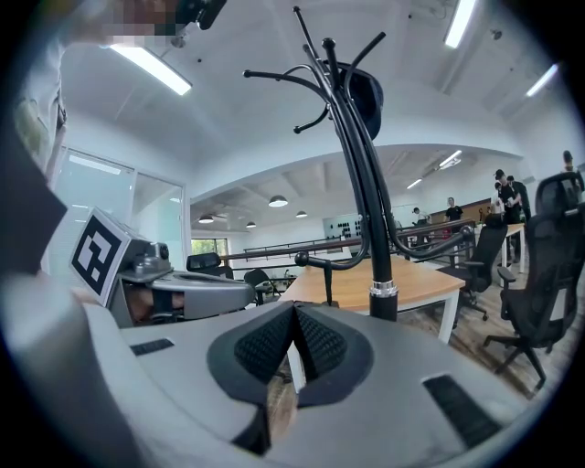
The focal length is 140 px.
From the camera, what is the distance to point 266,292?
3.679 feet

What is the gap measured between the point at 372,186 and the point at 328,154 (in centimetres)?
174.6

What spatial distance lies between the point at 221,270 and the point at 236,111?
246.1 centimetres

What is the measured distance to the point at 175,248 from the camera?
6.489 ft

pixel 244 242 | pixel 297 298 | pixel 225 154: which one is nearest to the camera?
pixel 297 298

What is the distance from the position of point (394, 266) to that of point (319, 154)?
5.053ft

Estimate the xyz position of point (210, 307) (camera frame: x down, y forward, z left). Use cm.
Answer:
(6.6, 10.0, 7.1)

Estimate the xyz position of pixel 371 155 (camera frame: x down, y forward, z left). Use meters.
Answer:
(-0.129, 0.201, -0.134)

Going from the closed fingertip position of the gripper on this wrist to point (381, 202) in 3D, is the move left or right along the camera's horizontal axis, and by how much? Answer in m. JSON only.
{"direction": "right", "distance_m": 0.149}

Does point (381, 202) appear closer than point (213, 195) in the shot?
Yes

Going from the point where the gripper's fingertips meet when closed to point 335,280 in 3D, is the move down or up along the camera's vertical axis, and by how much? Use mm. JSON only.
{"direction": "down", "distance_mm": 301}

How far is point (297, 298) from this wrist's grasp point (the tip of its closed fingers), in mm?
710

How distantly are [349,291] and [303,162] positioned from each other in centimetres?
165.5

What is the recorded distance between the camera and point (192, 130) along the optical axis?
181.0 centimetres

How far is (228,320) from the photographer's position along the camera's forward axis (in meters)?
0.069

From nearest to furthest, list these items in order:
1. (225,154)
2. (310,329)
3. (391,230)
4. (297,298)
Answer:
1. (310,329)
2. (391,230)
3. (297,298)
4. (225,154)

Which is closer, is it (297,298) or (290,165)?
(297,298)

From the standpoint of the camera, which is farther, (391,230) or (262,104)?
(262,104)

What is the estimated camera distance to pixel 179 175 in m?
1.992

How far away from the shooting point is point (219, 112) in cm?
170.2

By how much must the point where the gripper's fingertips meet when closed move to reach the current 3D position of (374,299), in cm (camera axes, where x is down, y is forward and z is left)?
(5.9, 8.8, -14.0)

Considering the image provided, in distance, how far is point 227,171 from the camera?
2.015 meters

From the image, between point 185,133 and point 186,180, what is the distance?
87.8 centimetres

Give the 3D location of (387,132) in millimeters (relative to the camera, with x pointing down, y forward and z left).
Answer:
(-1365, 1459, -1301)

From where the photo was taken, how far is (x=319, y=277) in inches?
42.56

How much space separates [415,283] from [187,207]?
3114mm

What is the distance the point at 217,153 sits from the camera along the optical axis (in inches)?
81.95
